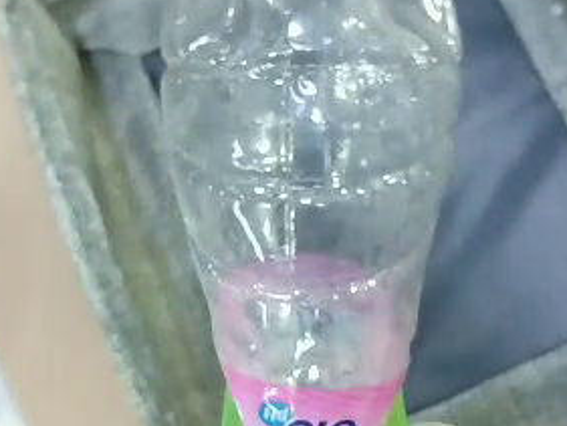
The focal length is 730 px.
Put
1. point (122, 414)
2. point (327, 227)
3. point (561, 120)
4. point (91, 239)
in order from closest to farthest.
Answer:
point (327, 227) < point (91, 239) < point (561, 120) < point (122, 414)

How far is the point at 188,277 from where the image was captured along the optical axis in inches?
13.01

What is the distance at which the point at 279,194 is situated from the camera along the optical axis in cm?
10.2

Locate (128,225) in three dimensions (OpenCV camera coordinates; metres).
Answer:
(-0.069, 0.005, 0.322)

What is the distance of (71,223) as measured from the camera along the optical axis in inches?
10.40

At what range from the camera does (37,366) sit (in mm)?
354

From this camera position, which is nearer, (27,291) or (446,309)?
(446,309)

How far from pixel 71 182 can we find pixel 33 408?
5.57 inches

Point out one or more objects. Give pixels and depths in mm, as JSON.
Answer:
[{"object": "bottle", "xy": [309, 166], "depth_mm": 100}]

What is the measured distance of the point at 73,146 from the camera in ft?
0.94

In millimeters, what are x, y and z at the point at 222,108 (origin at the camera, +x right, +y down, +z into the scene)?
(-9, -15, 104)

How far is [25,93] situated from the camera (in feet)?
0.91

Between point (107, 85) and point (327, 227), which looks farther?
point (107, 85)

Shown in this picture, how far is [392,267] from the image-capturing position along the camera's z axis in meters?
0.10

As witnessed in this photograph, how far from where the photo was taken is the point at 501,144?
30.8cm

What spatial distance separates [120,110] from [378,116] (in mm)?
265

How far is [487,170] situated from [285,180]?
0.23 meters

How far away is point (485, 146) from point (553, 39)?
2.23 inches
